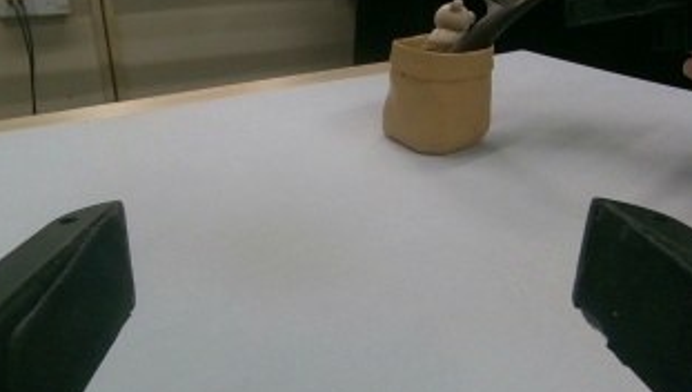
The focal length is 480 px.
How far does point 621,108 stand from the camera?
500 millimetres

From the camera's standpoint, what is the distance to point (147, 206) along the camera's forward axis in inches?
11.06

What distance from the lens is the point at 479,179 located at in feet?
1.13

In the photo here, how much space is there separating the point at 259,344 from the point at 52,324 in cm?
14.2

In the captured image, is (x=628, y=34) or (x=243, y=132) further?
(x=628, y=34)

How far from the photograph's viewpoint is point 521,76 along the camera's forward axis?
581 millimetres

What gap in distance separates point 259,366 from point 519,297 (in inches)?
5.03

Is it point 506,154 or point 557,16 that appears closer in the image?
point 506,154

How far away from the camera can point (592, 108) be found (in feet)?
1.62

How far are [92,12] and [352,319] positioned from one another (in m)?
1.39

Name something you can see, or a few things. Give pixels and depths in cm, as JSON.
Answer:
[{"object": "pouch", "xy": [437, 94], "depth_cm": 35.0}]

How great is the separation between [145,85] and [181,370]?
1447 millimetres

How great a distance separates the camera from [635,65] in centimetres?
87.6

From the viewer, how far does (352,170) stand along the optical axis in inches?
13.44

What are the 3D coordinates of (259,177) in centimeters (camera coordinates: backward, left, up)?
(-32.3, 5.9, 1.3)

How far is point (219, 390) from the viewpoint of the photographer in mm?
176

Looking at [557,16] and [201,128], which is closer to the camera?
[201,128]

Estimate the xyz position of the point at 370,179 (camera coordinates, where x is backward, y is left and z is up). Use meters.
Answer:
(-0.332, -0.016, 0.011)
